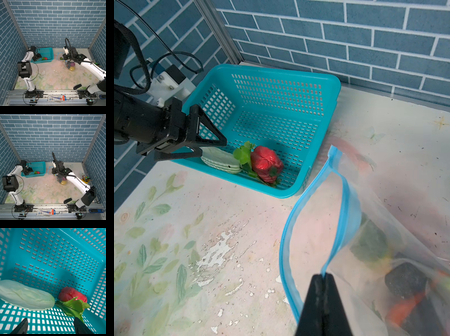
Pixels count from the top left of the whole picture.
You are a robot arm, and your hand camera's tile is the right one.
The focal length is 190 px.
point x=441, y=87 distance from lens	37.2 centimeters
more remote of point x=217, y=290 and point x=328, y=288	point x=217, y=290
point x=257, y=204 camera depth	44.3 centimeters
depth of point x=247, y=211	44.4 centimeters
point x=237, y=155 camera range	39.5 centimeters
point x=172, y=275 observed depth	44.2 centimeters
